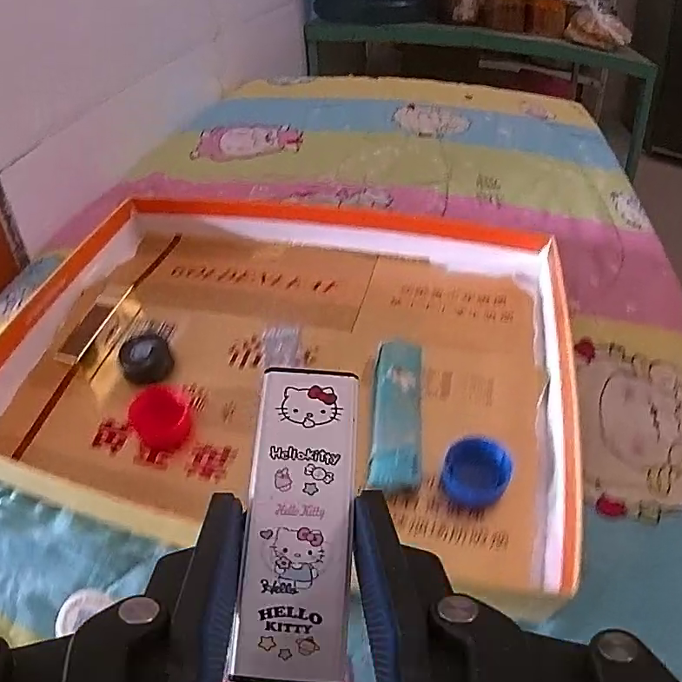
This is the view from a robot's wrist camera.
Query: Does a rightward nudge carry the red cap at 158,412 toward the centre or away from the centre of the image?
(A) toward the centre
(B) away from the centre
Result: (A) toward the centre
Query: Should a person facing the camera turn right to look at the red cap at 158,412?
(A) no
(B) yes
Result: (B) yes
